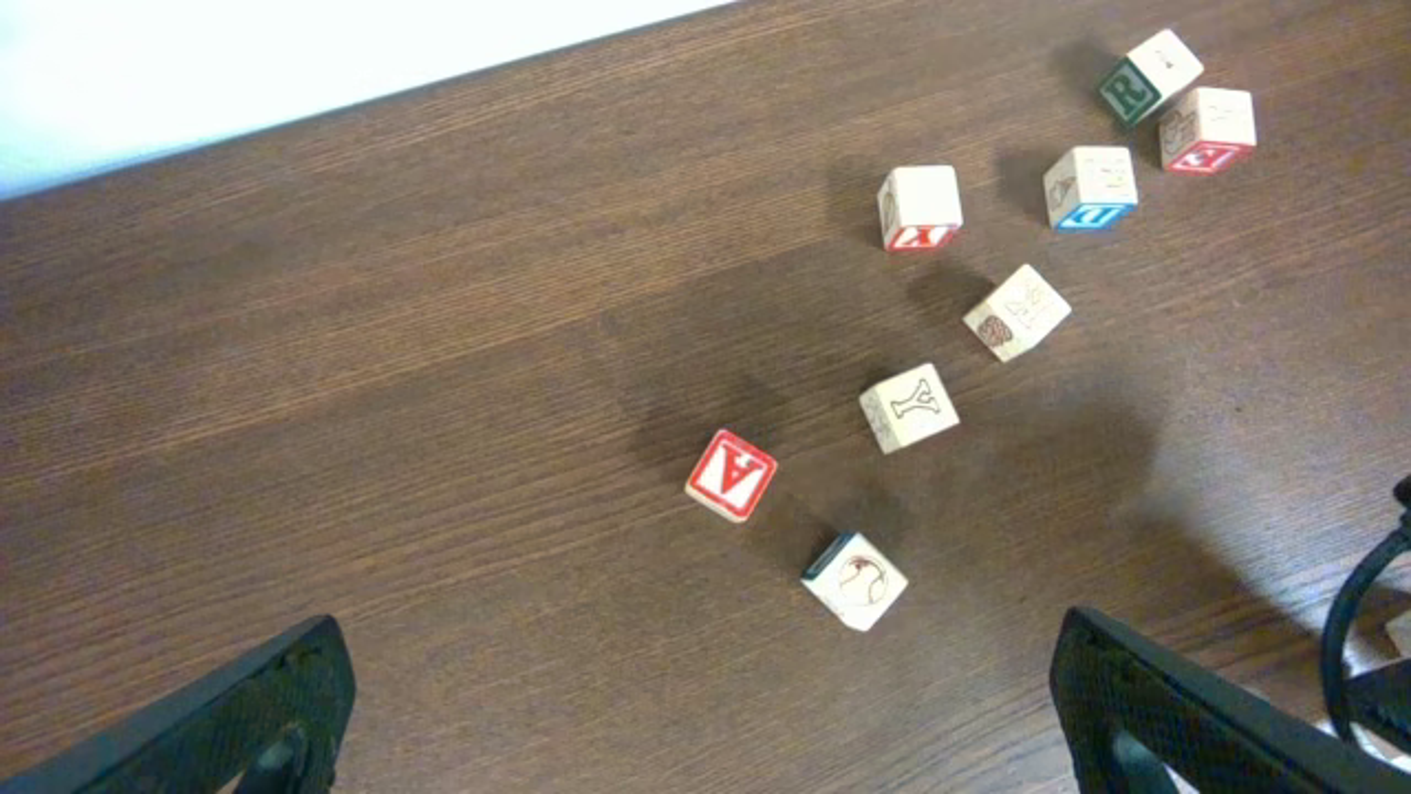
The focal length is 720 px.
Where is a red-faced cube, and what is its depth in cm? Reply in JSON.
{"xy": [733, 475], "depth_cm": 31.0}
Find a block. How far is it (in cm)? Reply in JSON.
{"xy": [1021, 312], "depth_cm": 33.5}
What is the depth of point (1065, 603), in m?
0.34
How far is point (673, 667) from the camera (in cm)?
32.1
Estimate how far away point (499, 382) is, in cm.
34.4
